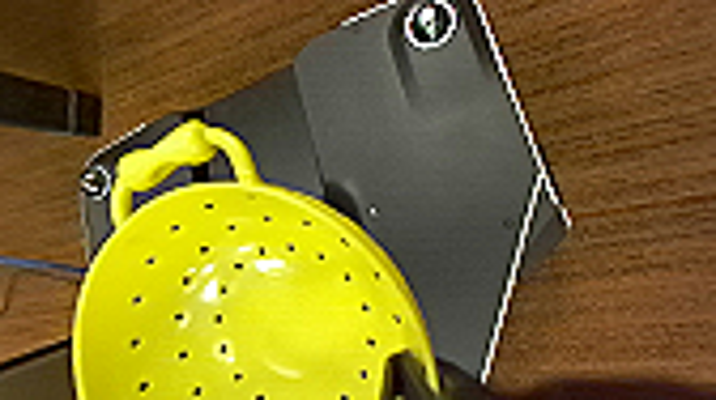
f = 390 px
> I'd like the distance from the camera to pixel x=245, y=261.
15.6 centimetres
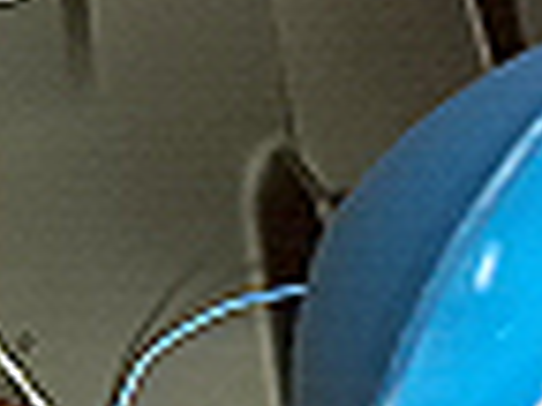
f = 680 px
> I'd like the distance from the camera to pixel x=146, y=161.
40.7 centimetres
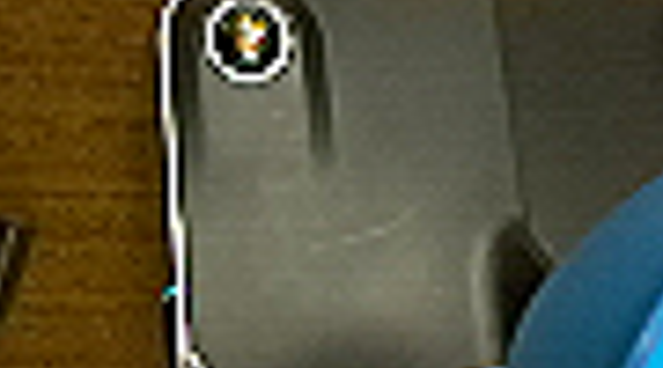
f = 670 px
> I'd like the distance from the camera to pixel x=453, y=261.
42.9 centimetres
